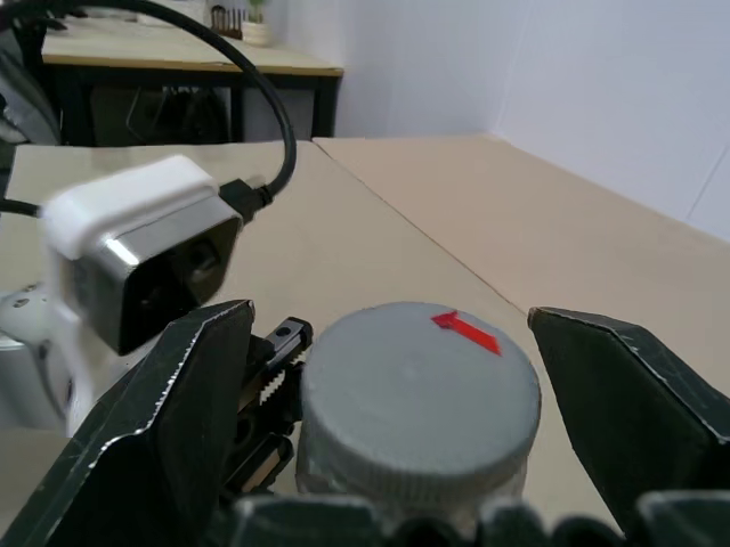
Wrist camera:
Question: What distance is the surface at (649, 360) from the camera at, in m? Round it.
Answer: 0.07

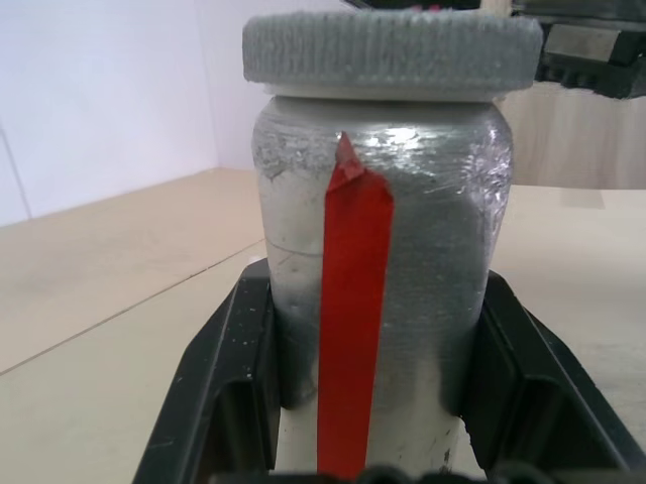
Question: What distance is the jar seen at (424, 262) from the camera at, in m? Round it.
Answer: 0.06

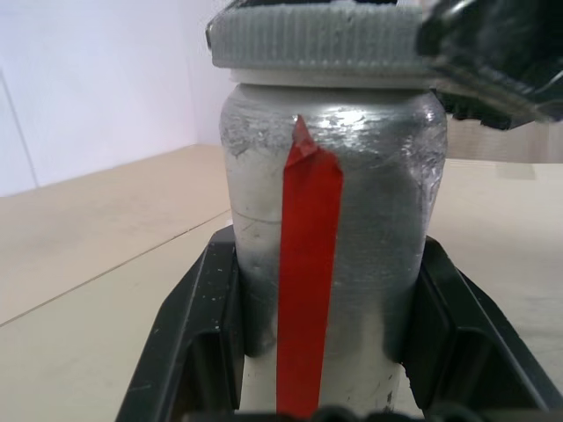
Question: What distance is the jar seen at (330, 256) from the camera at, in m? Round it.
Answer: 0.06

